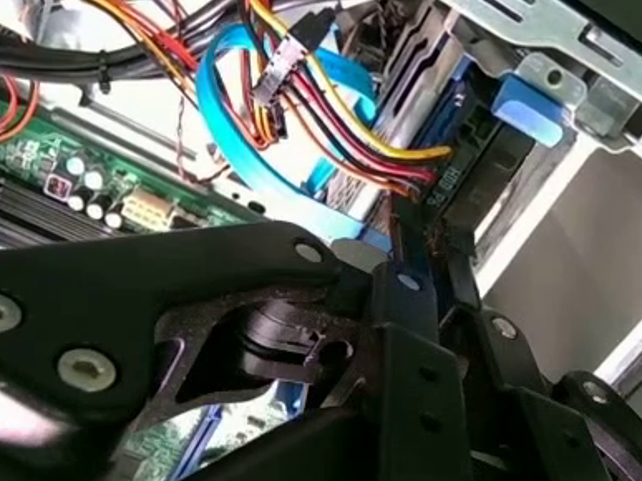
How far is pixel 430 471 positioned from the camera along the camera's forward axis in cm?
7.3

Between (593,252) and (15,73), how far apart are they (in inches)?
8.56

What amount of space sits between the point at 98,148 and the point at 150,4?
72mm

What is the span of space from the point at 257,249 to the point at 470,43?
3.54 inches

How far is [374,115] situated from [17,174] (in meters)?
0.190

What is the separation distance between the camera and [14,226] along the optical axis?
1.082 ft

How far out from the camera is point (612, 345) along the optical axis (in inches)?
6.77

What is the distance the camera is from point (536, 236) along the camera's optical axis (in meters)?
0.302

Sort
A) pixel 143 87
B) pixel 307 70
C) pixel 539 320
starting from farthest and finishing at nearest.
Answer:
pixel 143 87
pixel 539 320
pixel 307 70

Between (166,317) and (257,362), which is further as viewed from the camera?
(257,362)

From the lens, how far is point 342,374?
0.380 feet

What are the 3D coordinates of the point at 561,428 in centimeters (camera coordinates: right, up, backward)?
(3.5, -2.7, -9.1)

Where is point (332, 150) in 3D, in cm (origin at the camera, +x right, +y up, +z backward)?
(0.3, 2.2, -16.2)

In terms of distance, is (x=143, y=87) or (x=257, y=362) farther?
(x=143, y=87)

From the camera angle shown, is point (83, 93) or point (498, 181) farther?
point (83, 93)

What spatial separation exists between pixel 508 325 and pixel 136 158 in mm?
240

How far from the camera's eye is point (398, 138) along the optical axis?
0.169 metres

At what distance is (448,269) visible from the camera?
139 mm

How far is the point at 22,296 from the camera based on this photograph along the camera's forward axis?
0.077m

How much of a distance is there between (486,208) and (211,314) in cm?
9.5

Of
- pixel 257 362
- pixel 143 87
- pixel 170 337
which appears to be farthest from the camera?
pixel 143 87

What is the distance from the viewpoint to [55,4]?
268 mm

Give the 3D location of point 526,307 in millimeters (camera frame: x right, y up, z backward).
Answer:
(89, -29, -278)
